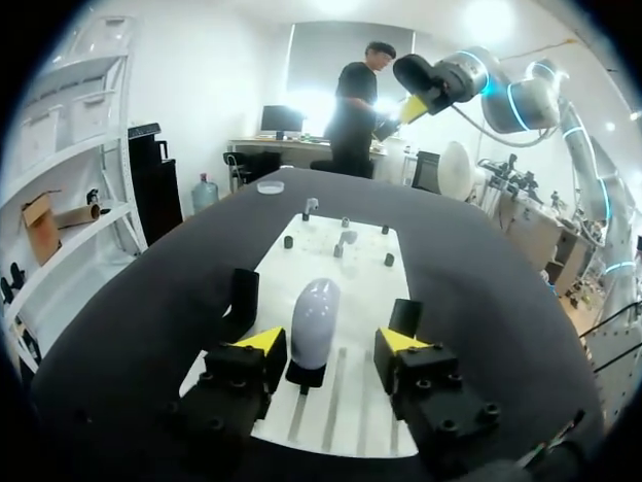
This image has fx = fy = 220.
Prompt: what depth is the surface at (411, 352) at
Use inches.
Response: Somewhere near 3.0in.

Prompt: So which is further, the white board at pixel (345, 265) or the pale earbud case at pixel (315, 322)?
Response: That would be the white board.

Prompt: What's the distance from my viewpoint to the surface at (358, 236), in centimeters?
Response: About 29.7cm.

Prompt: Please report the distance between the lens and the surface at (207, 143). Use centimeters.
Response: Estimated at 184.9cm.

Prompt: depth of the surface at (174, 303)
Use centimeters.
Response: Roughly 16.7cm from the viewpoint.

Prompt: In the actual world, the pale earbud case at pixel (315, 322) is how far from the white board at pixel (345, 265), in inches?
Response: I get 5.5in.

